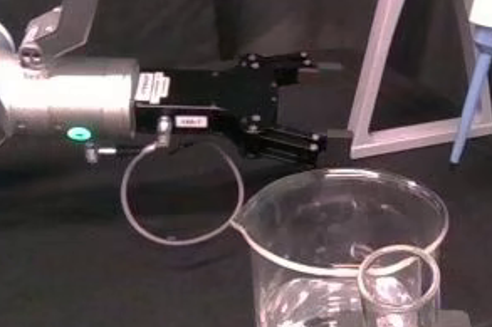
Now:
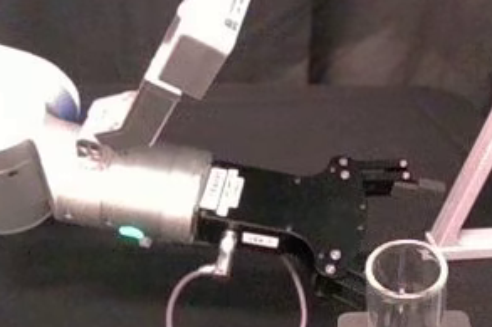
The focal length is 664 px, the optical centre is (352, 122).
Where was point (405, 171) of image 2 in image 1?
[306, 60]
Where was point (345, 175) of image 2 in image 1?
[255, 66]
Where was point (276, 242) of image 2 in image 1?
[205, 121]
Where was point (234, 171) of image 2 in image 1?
[160, 73]
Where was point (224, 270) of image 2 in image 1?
[165, 143]
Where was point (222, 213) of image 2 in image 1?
[155, 102]
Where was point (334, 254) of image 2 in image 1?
[255, 117]
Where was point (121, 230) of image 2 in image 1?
[70, 133]
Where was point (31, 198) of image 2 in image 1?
out of view
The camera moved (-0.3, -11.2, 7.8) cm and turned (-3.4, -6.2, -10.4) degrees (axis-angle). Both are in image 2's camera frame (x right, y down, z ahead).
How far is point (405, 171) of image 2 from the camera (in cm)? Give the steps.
Same point in image 1: (306, 60)
Lens distortion: small
With the camera's turn undone = (306, 60) rotated by (3.4, 6.2, 10.4) degrees = (393, 19)
Parallax in y = 19 − 171 = -152 px
Pixels from centre = 19 − 122 = -103 px
Depth = (focal length × move down − pixels from centre × move ahead) / parallax = (664 × (-11.2) − (-103) × 7.8) / (-152) = (-7436.8 − (-803.4)) / (-152) = -6633.4 / (-152) = 43.6 cm
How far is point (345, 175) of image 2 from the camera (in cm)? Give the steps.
Same point in image 1: (255, 66)
Lens distortion: small
With the camera's turn undone = (255, 66) rotated by (3.4, 6.2, 10.4) degrees = (342, 17)
Parallax in y = 17 − 175 = -158 px
Pixels from centre = 17 − 122 = -105 px
Depth = (focal length × move down − pixels from centre × move ahead) / parallax = (664 × (-11.2) − (-105) × 7.8) / (-158) = (-7436.8 − (-819)) / (-158) = -6617.8 / (-158) = 41.9 cm
